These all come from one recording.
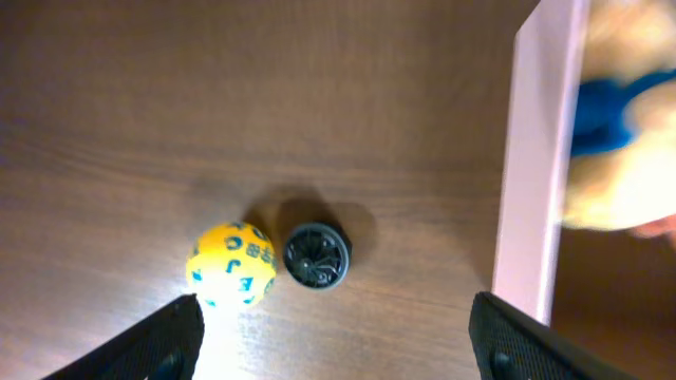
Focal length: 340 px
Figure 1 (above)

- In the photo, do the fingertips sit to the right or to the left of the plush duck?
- left
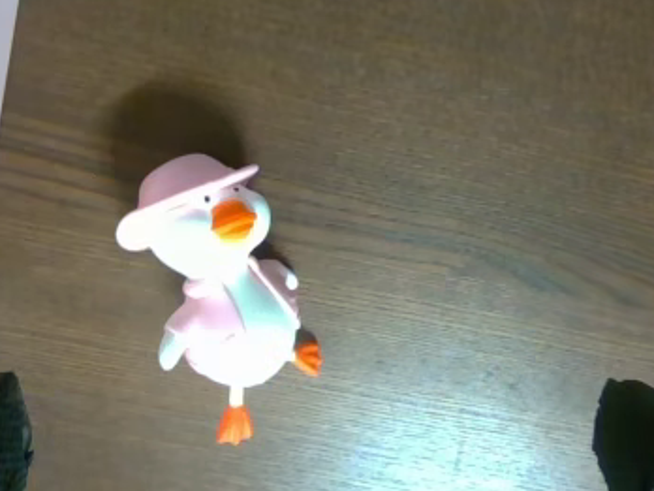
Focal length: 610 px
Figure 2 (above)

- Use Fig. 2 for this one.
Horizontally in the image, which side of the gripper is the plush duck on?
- left
